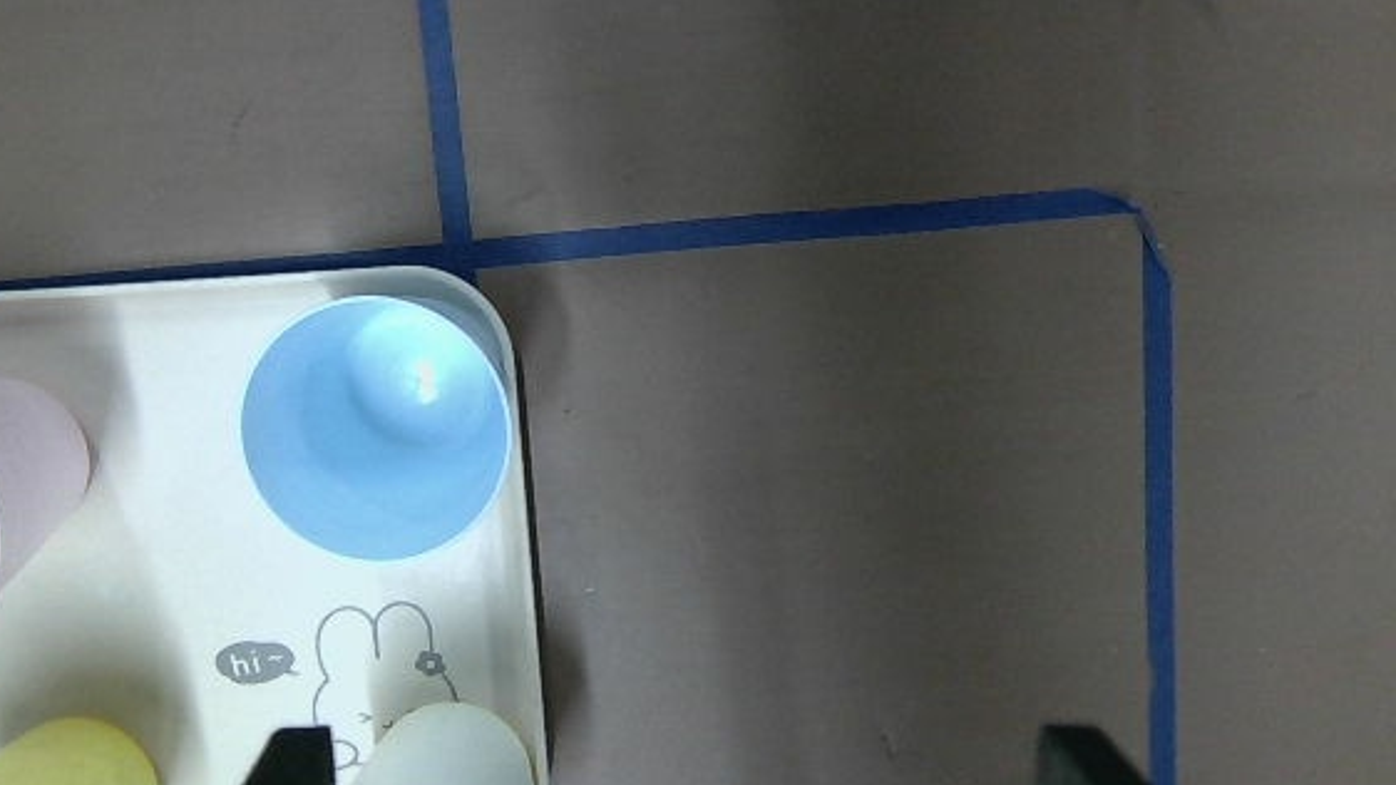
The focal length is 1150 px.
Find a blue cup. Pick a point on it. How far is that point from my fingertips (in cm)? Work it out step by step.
Where the fingertips would meet: pixel (696, 747), depth: about 16.0 cm
Blue cup: pixel (378, 423), depth: about 39.8 cm
Forward = object depth - fingertip depth = 39.8 - 16.0 = 23.8 cm
Right of the fingertips: about -9.3 cm
Down from the fingertips: about -2.6 cm
Total distance = sqrt(forward^2 + right^2 + down^2) = sqrt(23.8^2 + (-9.3)^2 + (-2.6)^2) = 25.7 cm
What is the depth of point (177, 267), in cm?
39.5
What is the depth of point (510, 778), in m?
0.373
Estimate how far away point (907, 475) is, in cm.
40.8
